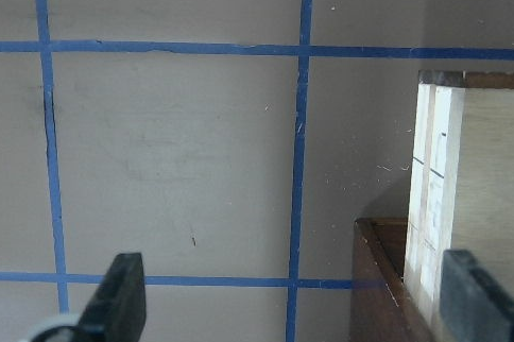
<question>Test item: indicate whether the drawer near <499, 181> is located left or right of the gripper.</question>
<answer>Right</answer>
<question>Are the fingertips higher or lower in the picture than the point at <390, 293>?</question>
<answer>Higher</answer>
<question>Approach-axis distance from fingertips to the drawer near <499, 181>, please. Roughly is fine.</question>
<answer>19 cm</answer>
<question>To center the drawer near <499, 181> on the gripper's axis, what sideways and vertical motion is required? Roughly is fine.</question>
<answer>Right 15 cm and down 3 cm</answer>
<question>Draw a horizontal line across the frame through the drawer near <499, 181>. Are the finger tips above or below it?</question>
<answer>Below</answer>
